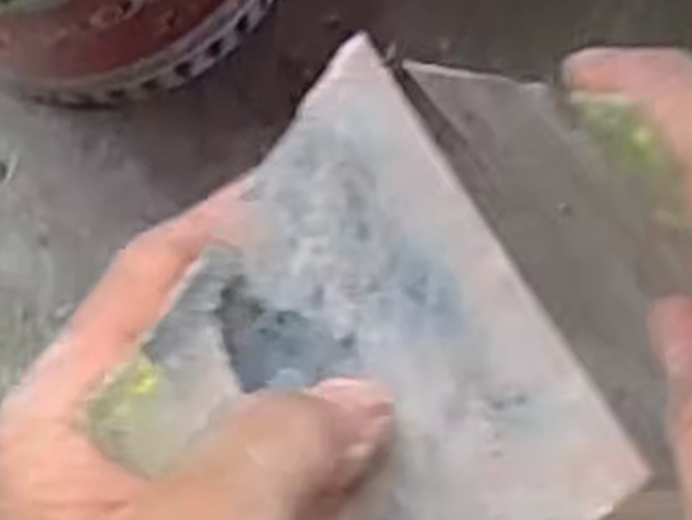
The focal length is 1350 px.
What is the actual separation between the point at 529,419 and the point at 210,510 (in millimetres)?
101

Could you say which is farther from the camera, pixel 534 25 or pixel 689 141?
pixel 534 25

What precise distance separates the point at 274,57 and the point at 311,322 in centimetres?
29.0

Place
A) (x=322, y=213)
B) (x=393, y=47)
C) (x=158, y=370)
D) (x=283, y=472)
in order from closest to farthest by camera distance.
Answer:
1. (x=283, y=472)
2. (x=158, y=370)
3. (x=322, y=213)
4. (x=393, y=47)

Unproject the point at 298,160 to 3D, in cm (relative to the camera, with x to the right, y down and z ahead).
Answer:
(-1.0, -2.0, 27.4)

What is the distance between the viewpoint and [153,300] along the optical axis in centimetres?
25.1

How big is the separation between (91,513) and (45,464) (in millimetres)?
14

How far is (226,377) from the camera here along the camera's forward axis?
0.256m

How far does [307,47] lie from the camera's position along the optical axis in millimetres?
539

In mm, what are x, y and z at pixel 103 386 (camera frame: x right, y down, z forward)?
(-44, 23, 240)

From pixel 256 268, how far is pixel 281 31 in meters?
0.293

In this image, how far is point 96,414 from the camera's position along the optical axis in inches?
9.38

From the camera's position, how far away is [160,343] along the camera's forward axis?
249 mm

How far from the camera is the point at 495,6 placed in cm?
54.1

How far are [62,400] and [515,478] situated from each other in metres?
0.104

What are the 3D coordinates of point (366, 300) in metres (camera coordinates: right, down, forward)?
(0.004, 0.008, 0.277)

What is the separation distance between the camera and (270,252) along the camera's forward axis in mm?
265

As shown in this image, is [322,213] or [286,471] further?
[322,213]

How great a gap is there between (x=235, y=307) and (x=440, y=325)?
0.049 m

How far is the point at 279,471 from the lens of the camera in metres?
0.222

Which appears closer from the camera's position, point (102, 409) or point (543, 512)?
point (102, 409)

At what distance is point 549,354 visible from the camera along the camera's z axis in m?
0.302

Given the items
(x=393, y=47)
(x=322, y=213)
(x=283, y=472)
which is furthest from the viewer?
(x=393, y=47)
